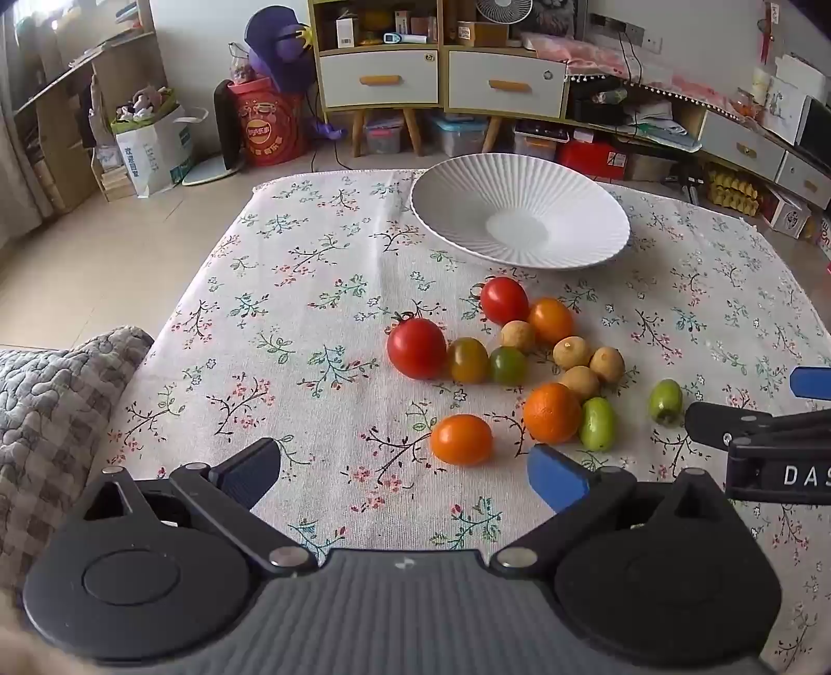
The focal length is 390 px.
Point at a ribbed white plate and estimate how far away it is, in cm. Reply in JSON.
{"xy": [509, 209], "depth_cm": 36.7}
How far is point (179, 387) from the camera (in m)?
0.262
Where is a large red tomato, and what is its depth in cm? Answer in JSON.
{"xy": [416, 348], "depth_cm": 24.0}
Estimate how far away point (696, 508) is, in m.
0.071
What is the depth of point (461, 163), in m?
0.375
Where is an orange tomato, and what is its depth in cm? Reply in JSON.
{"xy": [460, 439], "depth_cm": 20.6}
